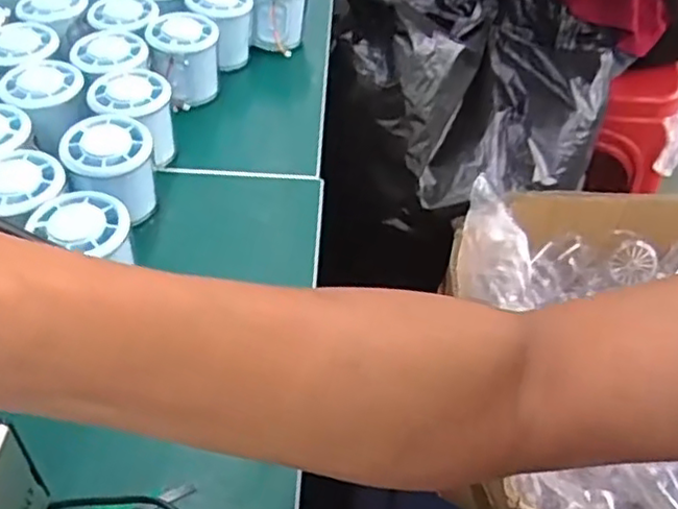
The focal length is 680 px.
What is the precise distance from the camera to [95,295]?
175mm

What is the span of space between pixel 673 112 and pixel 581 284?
467 millimetres

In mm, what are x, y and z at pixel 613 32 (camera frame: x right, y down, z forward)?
(397, -320, 966)

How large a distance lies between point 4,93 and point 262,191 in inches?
7.54

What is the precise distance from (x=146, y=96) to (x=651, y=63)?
944 millimetres

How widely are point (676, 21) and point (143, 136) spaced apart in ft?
3.131

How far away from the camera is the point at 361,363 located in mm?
232

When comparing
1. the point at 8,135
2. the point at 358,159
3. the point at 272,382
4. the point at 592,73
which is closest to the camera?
the point at 272,382

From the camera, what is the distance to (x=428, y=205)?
79.6 centimetres

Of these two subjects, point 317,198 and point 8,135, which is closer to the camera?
point 8,135

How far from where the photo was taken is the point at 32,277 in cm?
16.4

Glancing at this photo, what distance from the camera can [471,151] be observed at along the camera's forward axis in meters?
0.836

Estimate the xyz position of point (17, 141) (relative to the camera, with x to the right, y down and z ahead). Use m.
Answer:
(-0.209, -0.074, 0.435)

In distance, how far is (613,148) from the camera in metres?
1.121

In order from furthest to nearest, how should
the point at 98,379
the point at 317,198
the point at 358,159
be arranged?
the point at 358,159
the point at 317,198
the point at 98,379

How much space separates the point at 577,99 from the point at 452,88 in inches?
9.43

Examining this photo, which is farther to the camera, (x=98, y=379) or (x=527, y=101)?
(x=527, y=101)

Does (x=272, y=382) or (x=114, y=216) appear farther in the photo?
(x=114, y=216)

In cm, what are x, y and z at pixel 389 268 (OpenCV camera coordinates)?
(6.2, 1.7, 83.7)

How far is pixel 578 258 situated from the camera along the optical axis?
83.4 centimetres

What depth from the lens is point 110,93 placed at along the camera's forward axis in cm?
46.8

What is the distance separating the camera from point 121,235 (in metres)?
0.388

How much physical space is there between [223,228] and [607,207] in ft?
1.774
